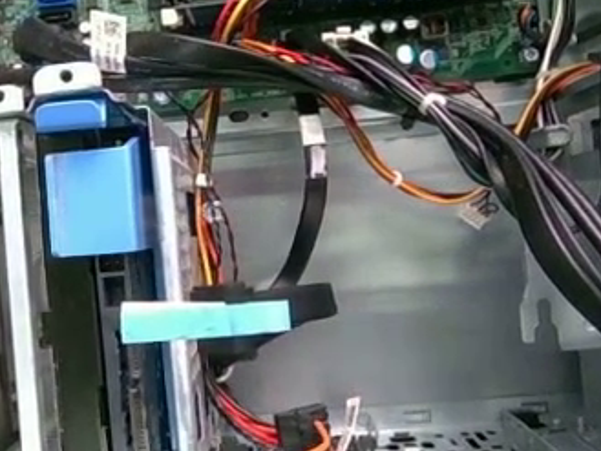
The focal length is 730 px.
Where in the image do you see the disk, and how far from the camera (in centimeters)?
(94, 196), 17.3 centimeters

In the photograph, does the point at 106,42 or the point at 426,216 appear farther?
the point at 426,216

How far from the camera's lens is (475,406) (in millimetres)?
336

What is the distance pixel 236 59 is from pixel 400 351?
15.8 cm

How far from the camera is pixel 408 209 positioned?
0.334 m

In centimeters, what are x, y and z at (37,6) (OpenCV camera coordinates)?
(-11.5, -9.7, 30.4)

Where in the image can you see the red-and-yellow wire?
(302, 439)

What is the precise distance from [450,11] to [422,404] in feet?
0.563

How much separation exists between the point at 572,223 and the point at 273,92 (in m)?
0.137

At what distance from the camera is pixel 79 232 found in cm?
17.3

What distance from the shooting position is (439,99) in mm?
255

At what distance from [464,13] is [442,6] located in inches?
0.39

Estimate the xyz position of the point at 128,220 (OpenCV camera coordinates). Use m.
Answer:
(-0.042, -0.001, 0.174)

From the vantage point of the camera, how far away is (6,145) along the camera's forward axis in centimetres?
17.5

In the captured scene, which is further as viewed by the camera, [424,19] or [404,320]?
[404,320]

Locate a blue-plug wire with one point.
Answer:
[225,314]

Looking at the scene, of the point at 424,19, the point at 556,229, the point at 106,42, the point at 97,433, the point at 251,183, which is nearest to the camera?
the point at 97,433

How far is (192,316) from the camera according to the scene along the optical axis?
0.457ft

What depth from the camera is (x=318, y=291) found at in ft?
0.569

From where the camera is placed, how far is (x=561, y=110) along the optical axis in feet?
0.969
